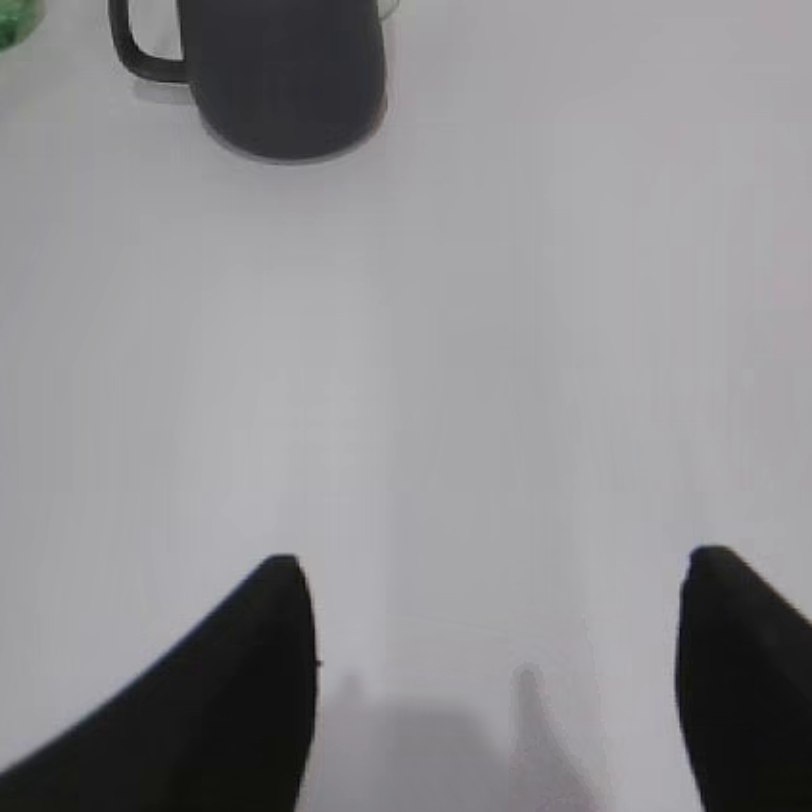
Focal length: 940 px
### My fingers vs the dark mug at pixel (x=285, y=75): how far apart, left to right? (in inches) A rough figure will do. Leave out the unit. Count right as positive.
-3

### Robot, how far forward along the gripper's pointing direction is the dark mug at pixel (x=285, y=75) from your fingertips? (in inches) A rough figure will do. Leave out the unit.
12

### Determine, in the wrist camera frame, whether the TCP must shift up or down to point straight at the dark mug at pixel (x=285, y=75).
up

